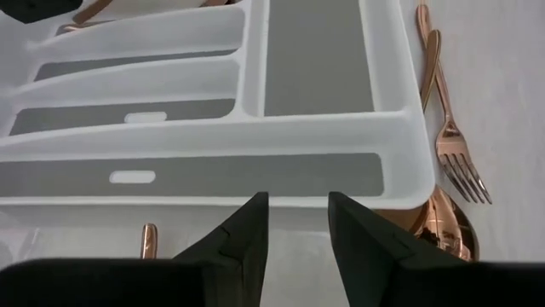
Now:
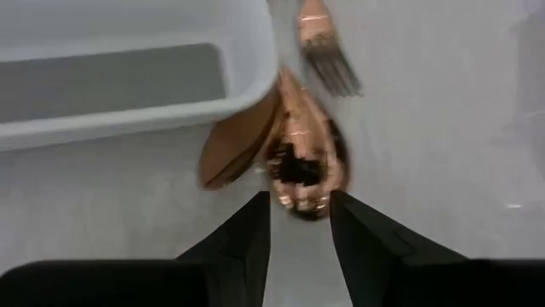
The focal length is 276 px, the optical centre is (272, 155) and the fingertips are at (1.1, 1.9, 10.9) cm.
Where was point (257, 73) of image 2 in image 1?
[420, 187]
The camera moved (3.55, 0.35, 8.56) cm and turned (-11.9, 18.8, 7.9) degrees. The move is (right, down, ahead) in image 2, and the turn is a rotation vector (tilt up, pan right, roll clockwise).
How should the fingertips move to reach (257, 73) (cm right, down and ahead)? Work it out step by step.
Same point in image 1: (420, 187)
Lens distortion: small
With the camera's turn undone = (420, 187) rotated by (11.9, -18.8, -7.9) degrees = (317, 116)
Parallax in x = 317 - 257 = 60 px
Pixels from centre = 317 - 272 = 45 px
Depth = (focal length × move right - pixels from centre × move ahead) / parallax = (276 × 3.55 - 45 × 8.56) / 60 = (979.8 - 385.2) / 60 = 594.6 / 60 = 9.9 cm
Right of the camera = (x - centre x) × depth / focal length = (257 - 272) × 9.9 / 276 = -0.5 cm
Down from the camera = (y - centre y) × depth / focal length = (73 - 155) × 9.9 / 276 = -2.9 cm
Offset = (right, down, depth) - fingertips = (-0.5, -2.9, 9.9) - (1.1, 1.9, 10.9) = (-1.6, -4.8, -1.0) cm
If I closed now, would that point be between the fingertips? no
